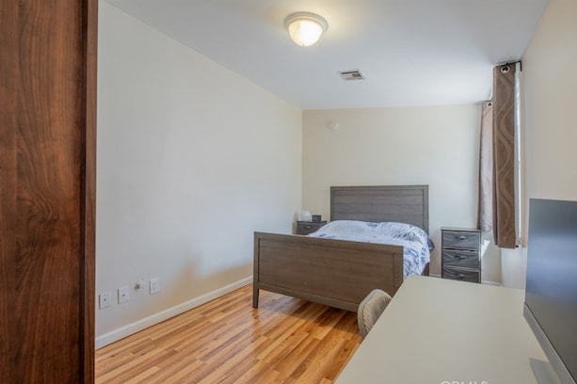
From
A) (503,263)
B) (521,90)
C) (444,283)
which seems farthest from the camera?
(503,263)

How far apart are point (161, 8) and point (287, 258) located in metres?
2.26

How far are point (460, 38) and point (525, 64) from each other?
656 mm

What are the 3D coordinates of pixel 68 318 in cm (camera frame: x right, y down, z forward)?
(-63, 36, 88)

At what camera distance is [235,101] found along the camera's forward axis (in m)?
3.50

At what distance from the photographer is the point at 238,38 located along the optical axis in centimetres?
260

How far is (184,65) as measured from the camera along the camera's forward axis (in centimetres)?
285

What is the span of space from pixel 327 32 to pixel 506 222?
2.29 meters

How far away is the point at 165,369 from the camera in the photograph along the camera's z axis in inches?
76.7

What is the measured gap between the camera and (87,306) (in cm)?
92

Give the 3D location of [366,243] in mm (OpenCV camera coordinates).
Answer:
(638, 420, 2519)

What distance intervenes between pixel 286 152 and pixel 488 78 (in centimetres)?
259

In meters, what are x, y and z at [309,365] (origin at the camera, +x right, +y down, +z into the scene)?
(0.14, 1.14, 2.01)

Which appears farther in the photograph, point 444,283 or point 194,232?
point 194,232

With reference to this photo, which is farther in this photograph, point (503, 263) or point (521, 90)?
point (503, 263)

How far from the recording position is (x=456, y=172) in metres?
4.10

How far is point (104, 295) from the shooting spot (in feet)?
7.27

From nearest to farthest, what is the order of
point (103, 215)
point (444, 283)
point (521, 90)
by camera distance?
point (444, 283), point (103, 215), point (521, 90)

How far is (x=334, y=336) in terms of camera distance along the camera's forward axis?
241cm

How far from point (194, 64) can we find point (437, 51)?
7.28 ft

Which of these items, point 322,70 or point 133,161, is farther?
point 322,70

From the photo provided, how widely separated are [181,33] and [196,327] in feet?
8.08

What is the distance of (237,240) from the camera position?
3557mm
